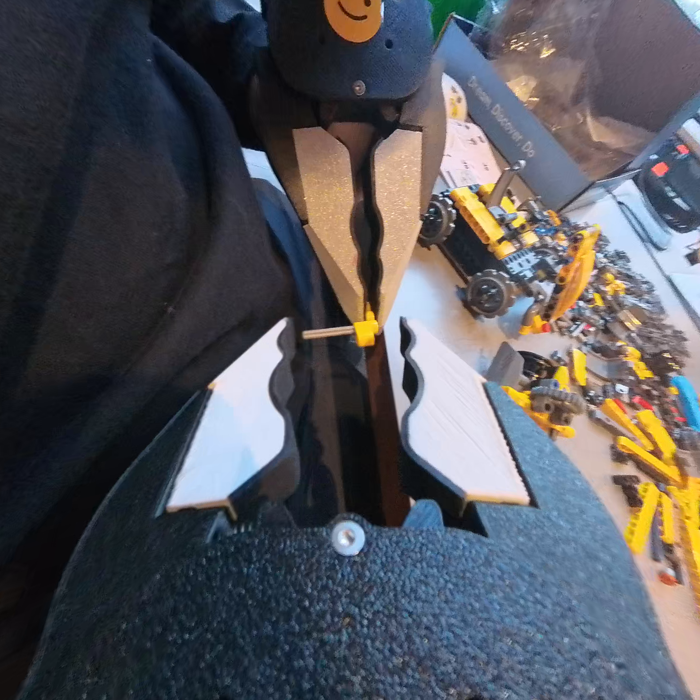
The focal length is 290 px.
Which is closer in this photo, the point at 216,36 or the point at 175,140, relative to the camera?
the point at 175,140

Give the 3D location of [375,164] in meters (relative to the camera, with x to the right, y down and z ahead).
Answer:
(0.012, -0.090, 0.142)

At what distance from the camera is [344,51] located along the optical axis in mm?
128

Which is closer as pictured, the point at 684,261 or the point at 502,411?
the point at 502,411

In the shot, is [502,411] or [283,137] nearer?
[502,411]

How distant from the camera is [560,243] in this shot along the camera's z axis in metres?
0.39

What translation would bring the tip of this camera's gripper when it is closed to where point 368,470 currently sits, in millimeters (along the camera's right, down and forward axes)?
(11, 87, 24)

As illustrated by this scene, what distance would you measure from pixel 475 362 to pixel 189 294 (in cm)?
20.6

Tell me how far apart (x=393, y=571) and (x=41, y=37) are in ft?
0.49

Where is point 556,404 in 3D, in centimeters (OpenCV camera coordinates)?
(12.8, 3.4, 18.2)

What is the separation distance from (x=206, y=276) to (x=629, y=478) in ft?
1.09

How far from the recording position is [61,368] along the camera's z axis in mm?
75

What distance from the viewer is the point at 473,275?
0.880ft

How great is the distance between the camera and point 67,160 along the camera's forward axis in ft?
0.25

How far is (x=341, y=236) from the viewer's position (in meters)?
0.14

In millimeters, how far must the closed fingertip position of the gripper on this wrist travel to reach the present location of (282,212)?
116

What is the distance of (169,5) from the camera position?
176 mm

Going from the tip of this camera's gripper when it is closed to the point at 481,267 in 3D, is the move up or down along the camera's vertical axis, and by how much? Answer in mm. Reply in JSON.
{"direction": "up", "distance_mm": 57}

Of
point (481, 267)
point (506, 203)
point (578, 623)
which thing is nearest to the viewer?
point (578, 623)

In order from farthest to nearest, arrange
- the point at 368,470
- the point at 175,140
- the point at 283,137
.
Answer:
the point at 368,470 > the point at 283,137 > the point at 175,140

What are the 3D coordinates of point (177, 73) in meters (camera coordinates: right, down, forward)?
(-0.074, -0.119, 0.127)

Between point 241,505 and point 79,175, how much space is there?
0.10 metres

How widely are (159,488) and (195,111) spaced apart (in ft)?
0.48

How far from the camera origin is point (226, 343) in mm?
115

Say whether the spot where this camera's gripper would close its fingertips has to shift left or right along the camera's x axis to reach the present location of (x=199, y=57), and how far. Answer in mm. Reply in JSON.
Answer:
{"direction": "left", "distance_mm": 96}

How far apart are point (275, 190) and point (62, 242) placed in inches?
8.04

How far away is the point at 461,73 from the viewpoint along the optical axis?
0.44 metres
